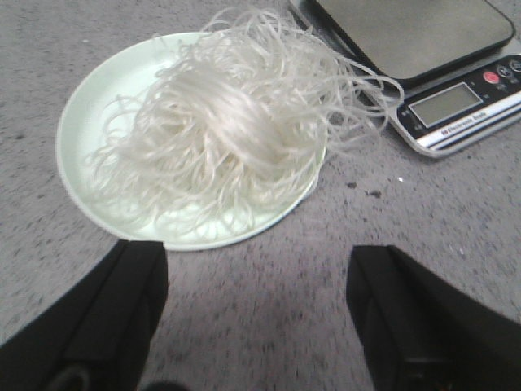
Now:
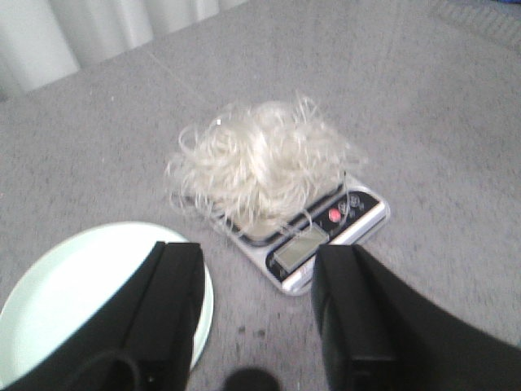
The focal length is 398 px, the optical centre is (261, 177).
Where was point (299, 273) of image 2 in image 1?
[440, 133]
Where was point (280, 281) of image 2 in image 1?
[413, 137]
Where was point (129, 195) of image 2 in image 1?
[224, 15]
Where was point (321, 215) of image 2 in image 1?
[471, 74]
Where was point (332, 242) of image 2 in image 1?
[485, 109]
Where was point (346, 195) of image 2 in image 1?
[508, 59]
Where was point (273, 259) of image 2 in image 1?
[408, 110]
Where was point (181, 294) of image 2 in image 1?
on the gripper
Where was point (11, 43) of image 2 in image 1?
out of view
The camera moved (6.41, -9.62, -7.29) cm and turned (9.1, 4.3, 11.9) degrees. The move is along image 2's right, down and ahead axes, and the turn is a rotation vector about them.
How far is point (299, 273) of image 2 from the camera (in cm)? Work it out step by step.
Same point in image 1: (440, 133)
Lens distortion: small
With the camera's turn undone = (440, 133) rotated by (-9.1, -4.3, -11.9) degrees = (398, 165)
Disparity in y = 165 - 273 = -108 px
Pixels from centre = 165 - 177 = -12 px
Depth = (focal length * move down - pixels from centre * move ahead) / disparity = (398 * (-9.62) - (-12) * (-7.29)) / (-108) = (-3828.76 - 87.48) / (-108) = -3916.24 / (-108) = 36.3 cm
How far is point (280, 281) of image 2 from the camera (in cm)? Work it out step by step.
Same point in image 1: (413, 137)
Lens distortion: small
With the camera's turn undone = (413, 137) rotated by (-9.1, -4.3, -11.9) degrees = (374, 174)
Disparity in y = 174 - 281 = -107 px
Pixels from centre = 174 - 177 = -3 px
Depth = (focal length * move down - pixels from centre * move ahead) / disparity = (398 * (-9.62) - (-3) * (-7.29)) / (-107) = (-3828.76 - 21.87) / (-107) = -3850.63 / (-107) = 36.0 cm
